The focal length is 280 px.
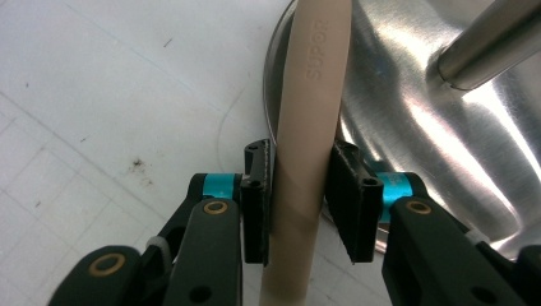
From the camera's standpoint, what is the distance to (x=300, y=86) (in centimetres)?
8.3

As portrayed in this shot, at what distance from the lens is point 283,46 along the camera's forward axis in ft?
0.407

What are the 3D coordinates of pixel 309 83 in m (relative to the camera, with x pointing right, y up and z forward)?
(0.012, 0.021, 0.083)

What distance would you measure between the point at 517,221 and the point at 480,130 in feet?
0.118

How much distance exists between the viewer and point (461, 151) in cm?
10.6

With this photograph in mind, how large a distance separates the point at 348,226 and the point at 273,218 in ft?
0.077

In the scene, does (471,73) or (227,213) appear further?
(471,73)

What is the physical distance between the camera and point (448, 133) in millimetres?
107

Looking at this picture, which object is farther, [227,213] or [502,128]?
[502,128]

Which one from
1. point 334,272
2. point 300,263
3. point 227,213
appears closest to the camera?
point 227,213

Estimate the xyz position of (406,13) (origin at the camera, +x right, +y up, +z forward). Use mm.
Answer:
(58, 60, 118)

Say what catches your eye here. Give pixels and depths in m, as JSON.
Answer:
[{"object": "beige handle", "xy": [309, 128], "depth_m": 0.083}]

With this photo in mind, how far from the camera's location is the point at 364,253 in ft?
0.231

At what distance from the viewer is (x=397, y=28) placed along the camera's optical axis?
4.60 inches

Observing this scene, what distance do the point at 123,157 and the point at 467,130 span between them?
140 millimetres

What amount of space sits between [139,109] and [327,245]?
98 millimetres

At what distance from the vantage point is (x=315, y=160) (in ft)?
0.276

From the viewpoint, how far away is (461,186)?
0.105m
